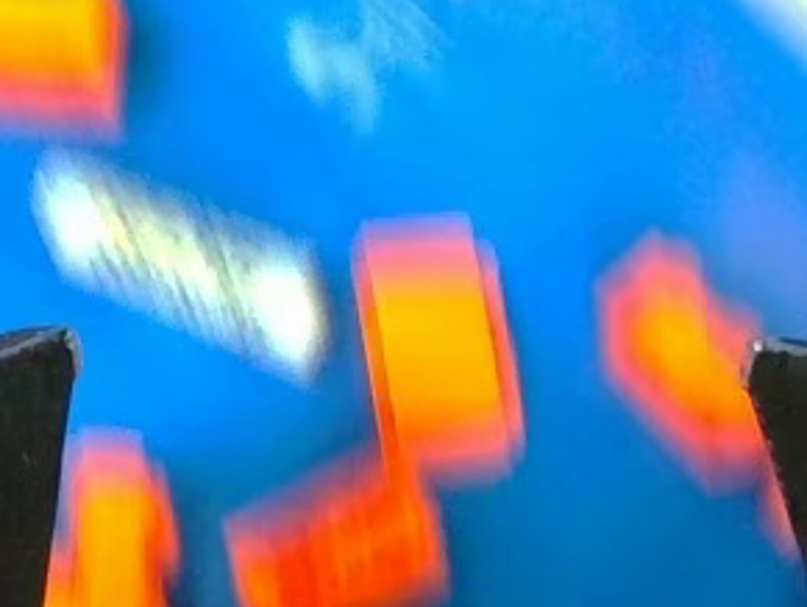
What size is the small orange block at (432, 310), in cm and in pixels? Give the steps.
Actual span: about 4.7 cm
Endpoints: (419, 220), (457, 473)
Apparent span = sqrt((457 - 419)^2 + (473 - 220)^2) = 256 px
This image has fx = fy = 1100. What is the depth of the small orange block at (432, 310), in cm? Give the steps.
Depth = focal length * actual span / apparent span = 1100 * 4.7 / 256 = 20.2 cm
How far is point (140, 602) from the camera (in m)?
0.162
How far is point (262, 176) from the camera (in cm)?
19.7
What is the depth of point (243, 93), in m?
0.202
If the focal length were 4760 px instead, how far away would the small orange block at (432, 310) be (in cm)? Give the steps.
Depth = focal length * actual span / apparent span = 4760 * 4.7 / 256 = 87.4 cm
